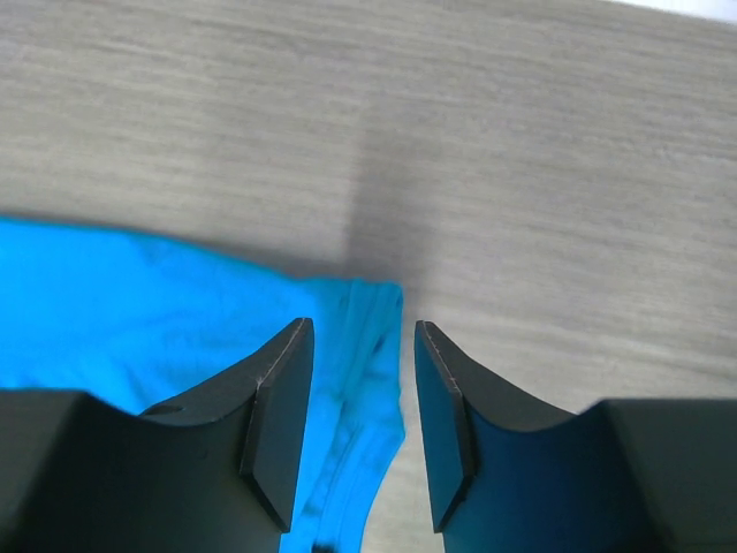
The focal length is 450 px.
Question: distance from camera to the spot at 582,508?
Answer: 4.1 cm

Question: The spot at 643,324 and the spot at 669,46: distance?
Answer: 12.4 cm

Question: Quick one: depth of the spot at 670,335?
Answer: 20.9 cm

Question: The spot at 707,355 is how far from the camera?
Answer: 21.0 cm

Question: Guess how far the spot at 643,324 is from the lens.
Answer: 20.9 cm

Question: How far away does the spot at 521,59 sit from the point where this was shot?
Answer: 19.7 cm

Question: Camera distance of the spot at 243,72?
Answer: 20.0 cm

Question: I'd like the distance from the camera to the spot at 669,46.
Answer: 19.6 cm

